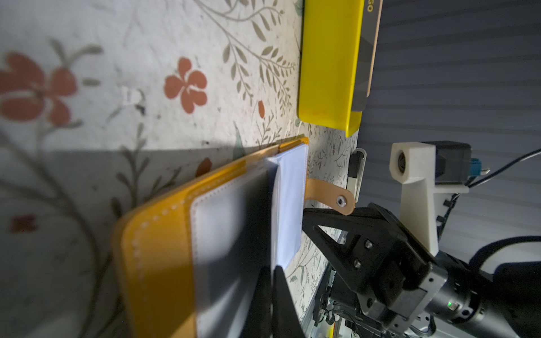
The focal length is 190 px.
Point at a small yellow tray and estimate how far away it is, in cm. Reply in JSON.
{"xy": [333, 19], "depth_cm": 12.2}
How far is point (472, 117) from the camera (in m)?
0.528
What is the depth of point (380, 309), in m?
0.156
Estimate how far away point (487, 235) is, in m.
0.536
